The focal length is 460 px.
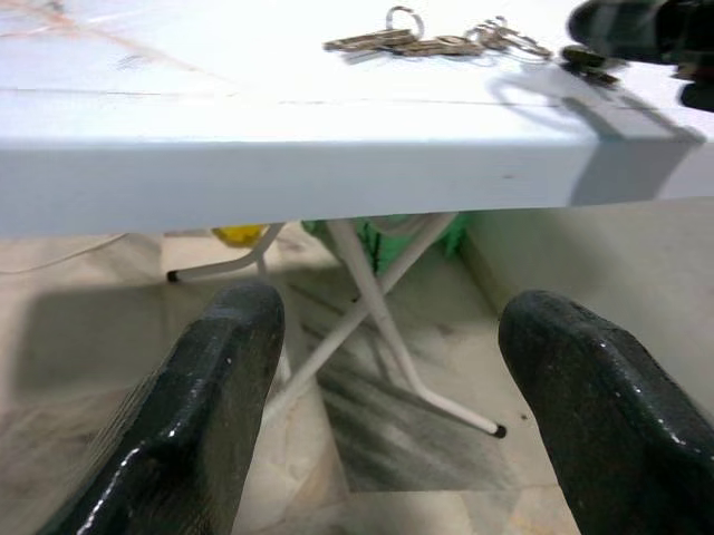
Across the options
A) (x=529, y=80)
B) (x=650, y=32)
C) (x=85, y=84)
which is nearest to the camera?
(x=85, y=84)

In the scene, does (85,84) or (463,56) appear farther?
(463,56)

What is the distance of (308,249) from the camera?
122.2 cm

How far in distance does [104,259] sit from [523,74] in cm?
109.1

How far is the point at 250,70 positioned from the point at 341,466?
0.780m

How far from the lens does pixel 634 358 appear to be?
0.068 meters

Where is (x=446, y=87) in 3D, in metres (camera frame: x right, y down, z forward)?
(0.043, -0.089, 0.225)

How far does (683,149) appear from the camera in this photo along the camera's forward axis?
247mm

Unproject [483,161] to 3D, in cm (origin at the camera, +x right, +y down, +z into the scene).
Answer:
(5.7, -4.9, 21.1)

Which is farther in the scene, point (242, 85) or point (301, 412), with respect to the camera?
point (301, 412)

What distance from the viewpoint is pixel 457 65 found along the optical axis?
0.813 ft

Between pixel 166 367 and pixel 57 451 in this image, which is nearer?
pixel 166 367

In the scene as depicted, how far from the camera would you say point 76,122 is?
0.156m

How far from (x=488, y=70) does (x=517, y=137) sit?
2.49 inches

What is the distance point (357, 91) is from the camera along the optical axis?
0.205 metres

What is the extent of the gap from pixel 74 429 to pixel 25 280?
396 mm

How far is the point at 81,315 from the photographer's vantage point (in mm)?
953

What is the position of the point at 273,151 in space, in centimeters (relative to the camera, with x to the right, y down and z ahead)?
(-3.4, -4.5, 17.6)

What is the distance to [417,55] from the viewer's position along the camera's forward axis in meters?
0.244

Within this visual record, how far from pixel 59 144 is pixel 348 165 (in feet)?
0.342

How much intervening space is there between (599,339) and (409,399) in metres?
0.916

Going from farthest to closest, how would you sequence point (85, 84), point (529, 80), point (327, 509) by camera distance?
1. point (327, 509)
2. point (529, 80)
3. point (85, 84)

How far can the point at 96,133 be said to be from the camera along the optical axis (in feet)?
0.506
